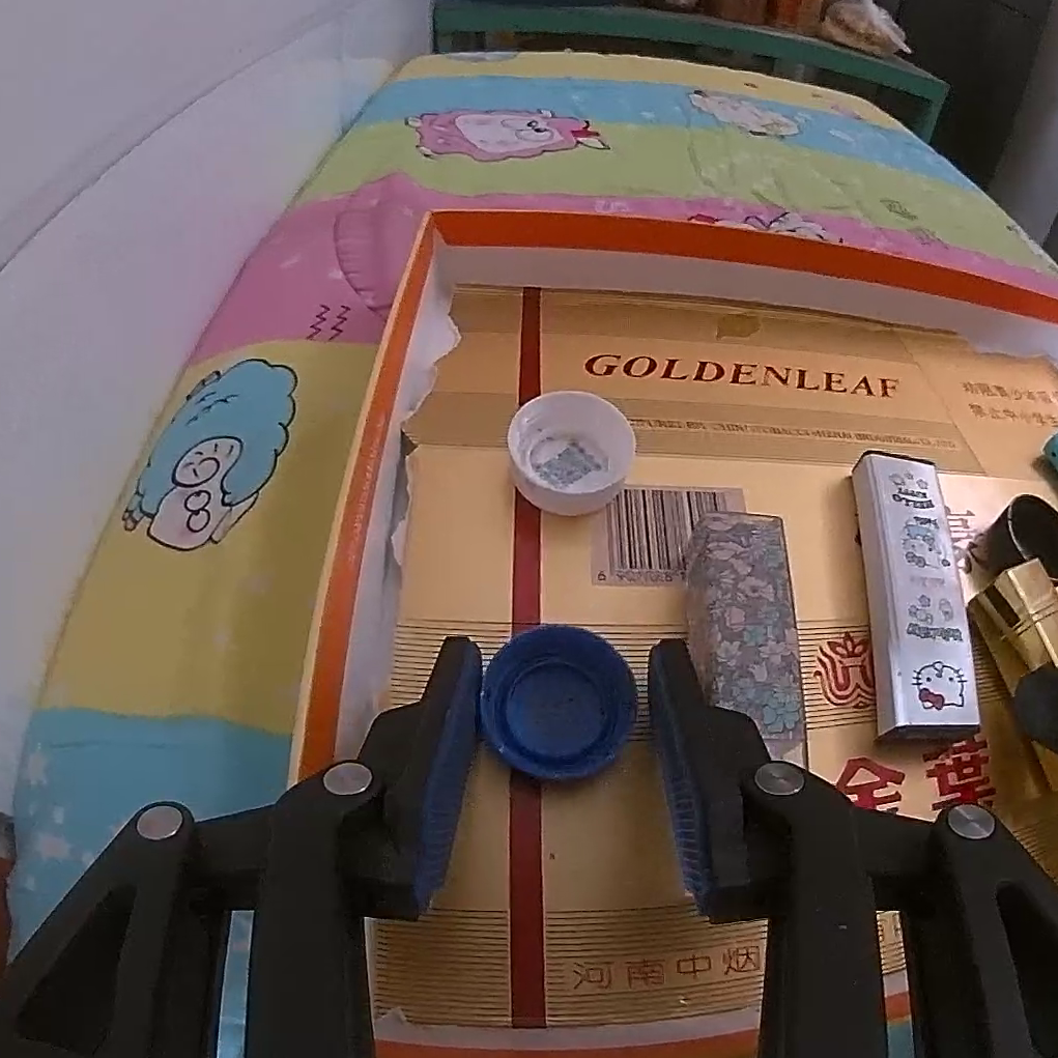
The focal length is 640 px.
### If this photo were mirrored by mistake, on which side of the blue cap located at <560, 703> would the white cartoon lighter located at <914, 594> appear, left or right?
left

### To shift a zoomed-in viewing window from the white cartoon lighter located at <914, 594> over to the white cap located at <571, 452>, would the window move right or left?
left

### Cropping steadily from the left border, which object starts losing pixels first: the white cap located at <571, 452> or the floral lighter located at <741, 617>?
the white cap

### Is it wrong to say the blue cap located at <560, 703> isn't to the left of the floral lighter located at <741, 617>?
yes

